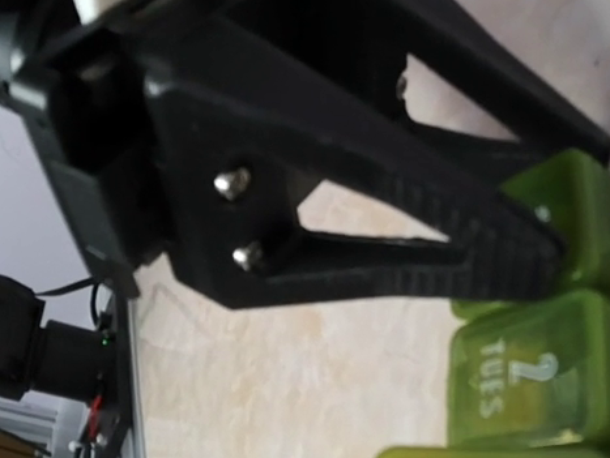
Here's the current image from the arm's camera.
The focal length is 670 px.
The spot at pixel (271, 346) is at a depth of 28.9 centimeters.
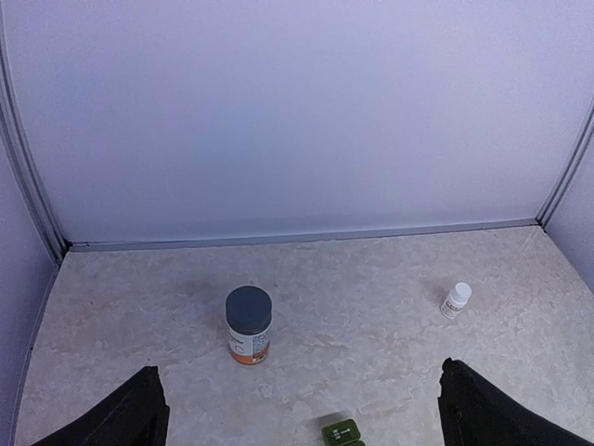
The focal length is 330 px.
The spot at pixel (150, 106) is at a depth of 42.4 centimeters.
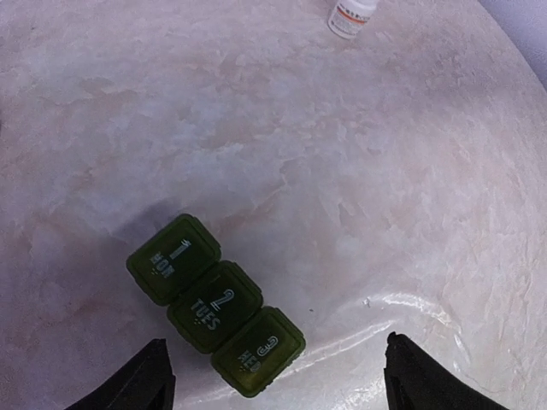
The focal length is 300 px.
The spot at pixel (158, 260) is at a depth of 13.0 centimeters.
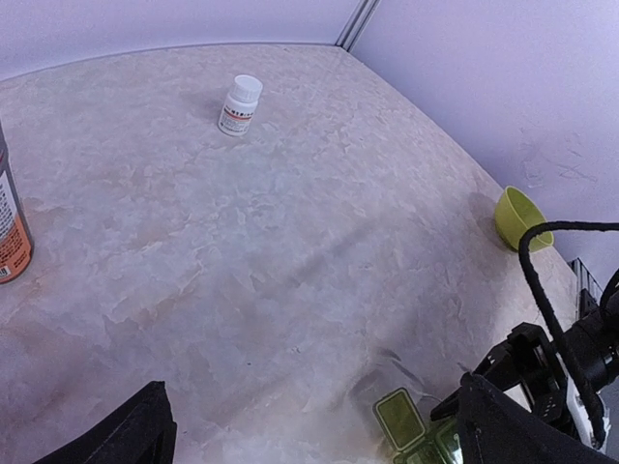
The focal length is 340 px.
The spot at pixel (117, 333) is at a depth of 18.2 centimeters.
